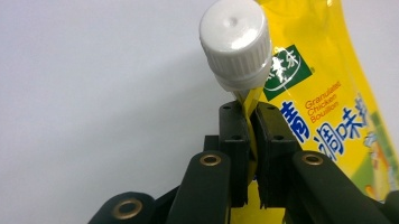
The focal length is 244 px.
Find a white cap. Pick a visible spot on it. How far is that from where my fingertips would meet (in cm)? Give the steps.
Where the fingertips would meet: at (242, 124), depth: about 10.8 cm
White cap: at (235, 41), depth: about 8.0 cm
Ahead = object depth - fingertip depth = 8.0 - 10.8 = -2.8 cm
Right of the fingertips: about -0.3 cm
Down from the fingertips: about -2.6 cm
Distance = sqrt(ahead^2 + right^2 + down^2) = sqrt((-2.8)^2 + (-0.3)^2 + (-2.6)^2) = 3.8 cm
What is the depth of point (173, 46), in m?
0.21
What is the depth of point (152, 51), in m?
0.21
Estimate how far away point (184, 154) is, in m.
0.18
